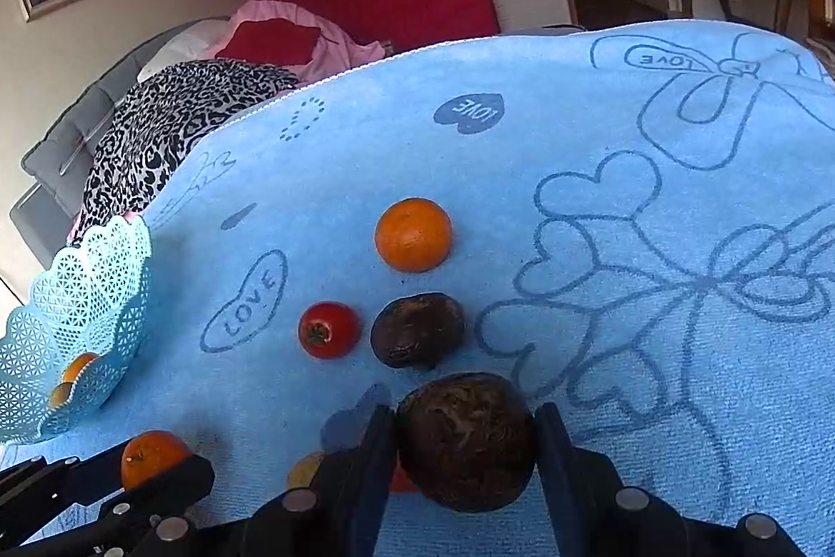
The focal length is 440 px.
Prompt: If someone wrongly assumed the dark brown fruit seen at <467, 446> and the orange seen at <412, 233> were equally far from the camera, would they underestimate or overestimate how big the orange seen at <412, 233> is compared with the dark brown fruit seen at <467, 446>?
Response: underestimate

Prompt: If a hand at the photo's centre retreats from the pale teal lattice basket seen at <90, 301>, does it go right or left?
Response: right

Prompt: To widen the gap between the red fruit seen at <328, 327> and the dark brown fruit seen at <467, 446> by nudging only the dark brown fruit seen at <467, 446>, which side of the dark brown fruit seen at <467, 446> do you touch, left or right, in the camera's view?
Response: left

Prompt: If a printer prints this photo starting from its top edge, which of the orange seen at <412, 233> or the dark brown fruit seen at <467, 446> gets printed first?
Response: the orange

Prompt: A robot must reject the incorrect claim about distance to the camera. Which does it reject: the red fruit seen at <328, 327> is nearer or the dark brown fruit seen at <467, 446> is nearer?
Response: the red fruit is nearer

